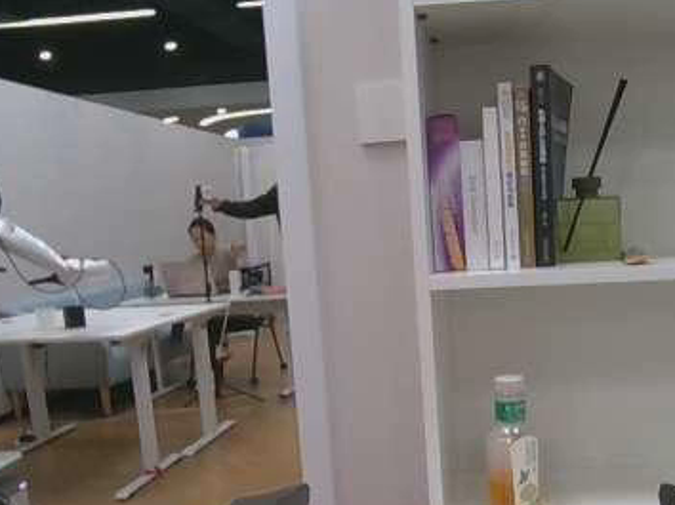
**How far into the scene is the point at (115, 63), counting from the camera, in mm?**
Approximately 6490 mm

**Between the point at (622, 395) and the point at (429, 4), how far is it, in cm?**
Approximately 65.1 cm

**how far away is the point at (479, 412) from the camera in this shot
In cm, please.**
Approximately 117.4 cm

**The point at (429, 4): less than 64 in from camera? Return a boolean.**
True

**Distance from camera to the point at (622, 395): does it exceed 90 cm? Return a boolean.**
True

